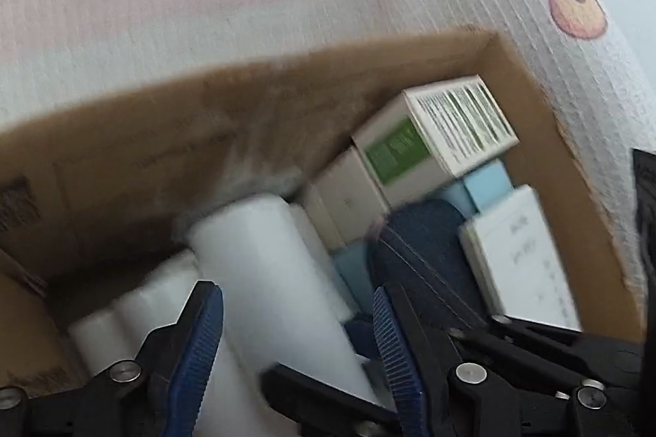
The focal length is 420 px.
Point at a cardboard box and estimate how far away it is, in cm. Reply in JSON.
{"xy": [440, 130], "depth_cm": 17.9}
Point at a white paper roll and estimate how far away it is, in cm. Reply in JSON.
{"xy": [250, 247], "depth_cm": 14.9}
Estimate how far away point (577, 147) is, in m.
0.22
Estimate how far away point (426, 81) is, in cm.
20.4
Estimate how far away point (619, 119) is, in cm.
20.0
